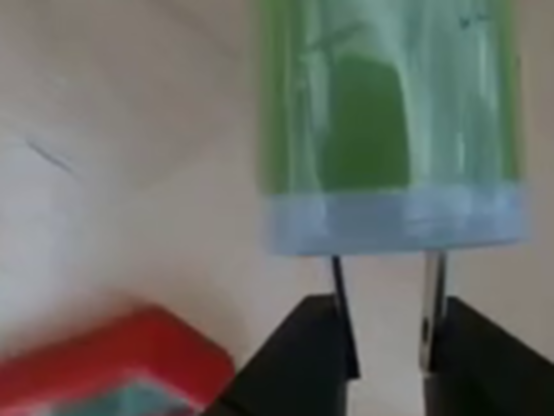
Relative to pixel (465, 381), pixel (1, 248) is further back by 8.4 cm.
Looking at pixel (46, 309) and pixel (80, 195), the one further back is pixel (46, 309).
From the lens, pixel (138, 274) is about 17.5 cm away.
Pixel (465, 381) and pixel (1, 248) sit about 11.2 cm from each other.
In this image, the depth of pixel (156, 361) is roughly 18.8 cm.
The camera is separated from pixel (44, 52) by 12.9 cm.
